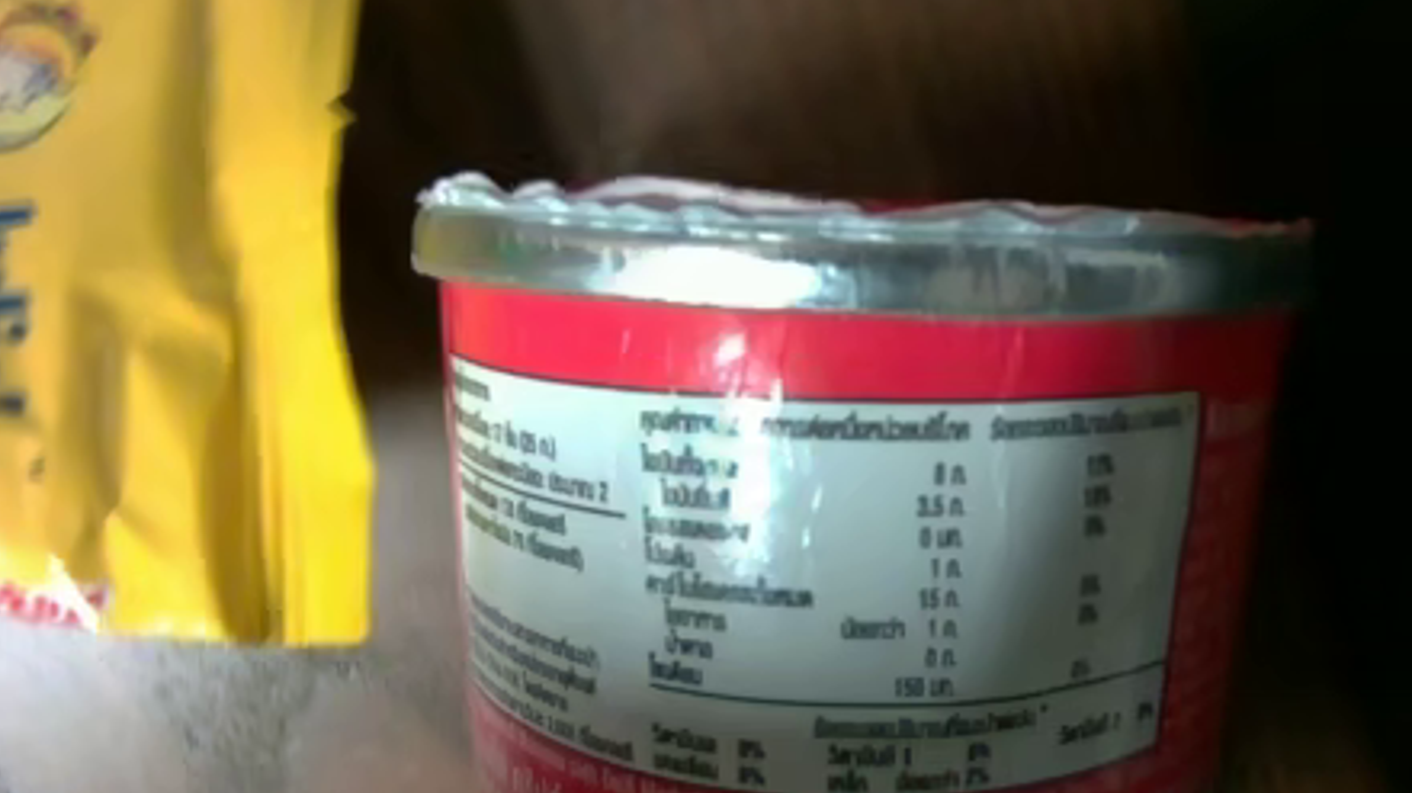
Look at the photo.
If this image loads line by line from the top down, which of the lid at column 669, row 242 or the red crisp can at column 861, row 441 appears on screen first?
the lid
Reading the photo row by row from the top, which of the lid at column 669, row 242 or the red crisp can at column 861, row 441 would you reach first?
the lid
